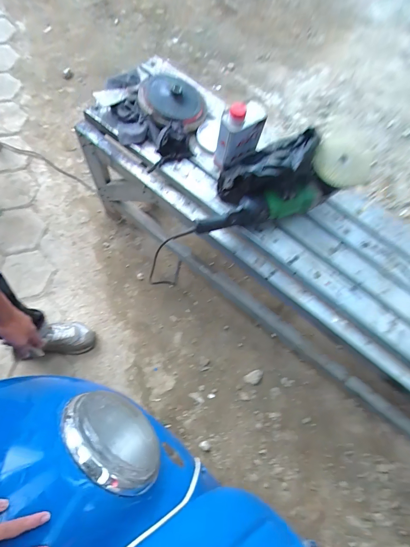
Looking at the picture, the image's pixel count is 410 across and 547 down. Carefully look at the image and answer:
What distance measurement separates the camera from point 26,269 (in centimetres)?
121.4

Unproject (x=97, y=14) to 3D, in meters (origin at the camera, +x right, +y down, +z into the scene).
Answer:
(-0.629, -1.521, 1.819)

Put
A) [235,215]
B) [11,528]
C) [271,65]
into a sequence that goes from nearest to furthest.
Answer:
[11,528]
[235,215]
[271,65]

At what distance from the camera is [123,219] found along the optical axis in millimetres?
1362

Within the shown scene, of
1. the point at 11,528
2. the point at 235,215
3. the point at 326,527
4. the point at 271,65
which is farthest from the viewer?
the point at 271,65

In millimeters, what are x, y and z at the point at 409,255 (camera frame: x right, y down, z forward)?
(559, -48, 848)

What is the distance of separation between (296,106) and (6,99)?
1.399 meters

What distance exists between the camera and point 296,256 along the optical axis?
81.8 cm

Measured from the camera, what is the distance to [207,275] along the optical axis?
1161 mm

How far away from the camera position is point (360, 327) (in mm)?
791

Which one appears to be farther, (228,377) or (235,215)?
(228,377)

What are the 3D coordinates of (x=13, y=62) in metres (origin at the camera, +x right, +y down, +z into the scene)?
(-0.936, -1.033, 1.515)

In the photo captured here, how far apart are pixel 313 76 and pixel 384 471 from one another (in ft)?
5.906

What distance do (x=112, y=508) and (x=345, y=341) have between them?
63.9cm

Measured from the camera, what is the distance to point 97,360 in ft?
3.746

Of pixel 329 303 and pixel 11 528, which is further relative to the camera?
pixel 329 303

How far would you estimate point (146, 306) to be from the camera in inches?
49.88

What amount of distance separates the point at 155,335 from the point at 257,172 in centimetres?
77.1

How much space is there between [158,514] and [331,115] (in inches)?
69.39

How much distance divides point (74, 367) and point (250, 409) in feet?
2.197

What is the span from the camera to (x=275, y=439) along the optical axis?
1144mm

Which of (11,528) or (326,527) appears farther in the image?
(326,527)

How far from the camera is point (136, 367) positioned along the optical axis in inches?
46.31
